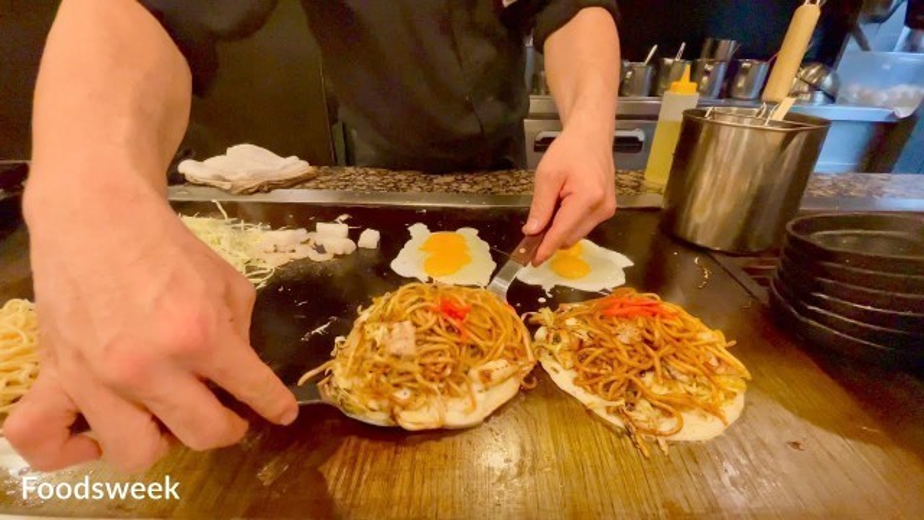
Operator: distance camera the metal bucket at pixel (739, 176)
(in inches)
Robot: 27.8 inches
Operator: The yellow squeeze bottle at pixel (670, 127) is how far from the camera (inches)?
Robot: 34.6 inches
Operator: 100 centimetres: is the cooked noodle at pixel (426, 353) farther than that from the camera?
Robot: Nope
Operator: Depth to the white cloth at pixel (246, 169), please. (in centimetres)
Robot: 85.6 centimetres
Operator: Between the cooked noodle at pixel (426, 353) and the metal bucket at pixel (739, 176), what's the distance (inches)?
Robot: 17.3 inches
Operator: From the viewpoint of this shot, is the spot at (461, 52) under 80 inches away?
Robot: Yep
